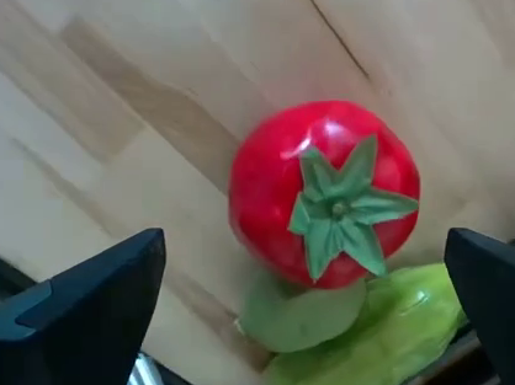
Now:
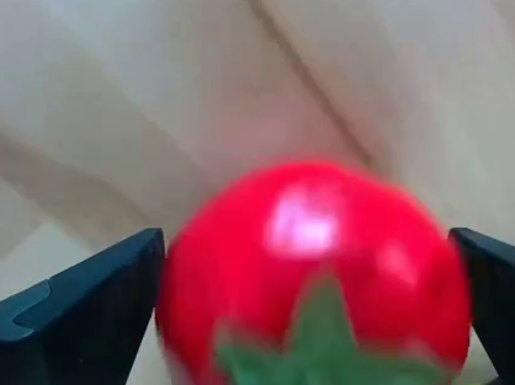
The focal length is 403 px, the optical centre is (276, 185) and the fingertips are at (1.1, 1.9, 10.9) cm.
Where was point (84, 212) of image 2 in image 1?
[171, 118]
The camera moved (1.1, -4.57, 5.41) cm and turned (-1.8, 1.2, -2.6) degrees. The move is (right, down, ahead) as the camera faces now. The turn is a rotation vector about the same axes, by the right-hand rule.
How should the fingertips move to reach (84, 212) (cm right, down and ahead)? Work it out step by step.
Match in image 1: (171, 118)
Lens distortion: small
Corrected for the turn = (171, 118) rotated by (1.8, -1.2, 2.6) degrees = (165, 100)
Shift in y = 100 - 212 = -112 px
Pixels from centre = 100 - 185 = -85 px
Depth = (focal length × move down - pixels from centre × move ahead) / shift = (403 × (-4.57) - (-85) × 5.41) / (-112) = (-1841.71 - (-459.85)) / (-112) = -1381.86 / (-112) = 12.3 cm
Right of the camera = (x - centre x) × depth / focal length = (84 - 276) × 12.3 / 403 = -5.9 cm
Down from the camera = (y - centre y) × depth / focal length = (212 - 185) × 12.3 / 403 = 0.8 cm
From the fingertips = (right, down, depth) - fingertips = (-5.9, 0.8, 12.3) - (1.1, 1.9, 10.9) = (-7.0, -1.1, 1.4) cm
Would the fingertips close on that exact spot? no
